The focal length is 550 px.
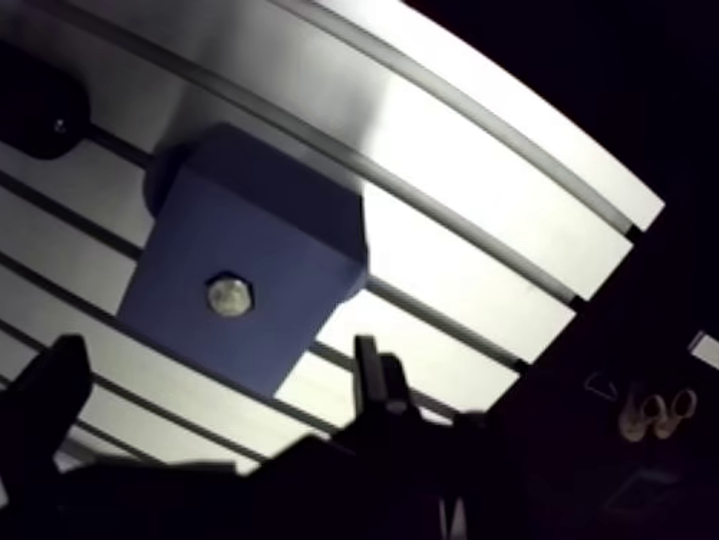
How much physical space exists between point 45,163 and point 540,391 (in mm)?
1551

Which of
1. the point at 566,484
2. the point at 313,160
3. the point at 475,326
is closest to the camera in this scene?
the point at 313,160

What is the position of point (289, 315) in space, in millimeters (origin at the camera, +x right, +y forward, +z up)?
(-26, 206, -17)

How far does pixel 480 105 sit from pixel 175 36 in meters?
0.141

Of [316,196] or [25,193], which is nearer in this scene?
[316,196]

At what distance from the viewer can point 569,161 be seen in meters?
0.247

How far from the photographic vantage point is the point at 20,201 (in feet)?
0.843

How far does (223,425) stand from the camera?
0.328m

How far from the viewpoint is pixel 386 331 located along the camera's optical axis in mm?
293

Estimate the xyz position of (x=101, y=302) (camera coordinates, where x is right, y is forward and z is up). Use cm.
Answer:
(-14.5, 28.6, -1.8)

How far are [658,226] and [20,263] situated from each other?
4.707ft

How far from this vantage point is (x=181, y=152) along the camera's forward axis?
23.9 centimetres

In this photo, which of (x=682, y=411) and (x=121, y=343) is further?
(x=682, y=411)

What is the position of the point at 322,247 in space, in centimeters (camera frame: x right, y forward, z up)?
(-1.3, 19.4, 0.8)

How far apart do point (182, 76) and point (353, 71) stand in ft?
0.257

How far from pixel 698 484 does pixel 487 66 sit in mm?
2271

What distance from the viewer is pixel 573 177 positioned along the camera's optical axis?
0.260m

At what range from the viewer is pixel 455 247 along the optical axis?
270 millimetres

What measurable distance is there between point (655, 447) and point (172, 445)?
6.241 feet

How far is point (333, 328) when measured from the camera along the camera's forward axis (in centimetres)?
29.2

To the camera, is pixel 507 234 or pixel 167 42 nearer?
pixel 167 42

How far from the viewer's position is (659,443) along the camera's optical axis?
1.705 metres

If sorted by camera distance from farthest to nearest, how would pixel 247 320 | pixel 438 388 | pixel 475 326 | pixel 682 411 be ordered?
pixel 682 411 > pixel 438 388 > pixel 475 326 > pixel 247 320
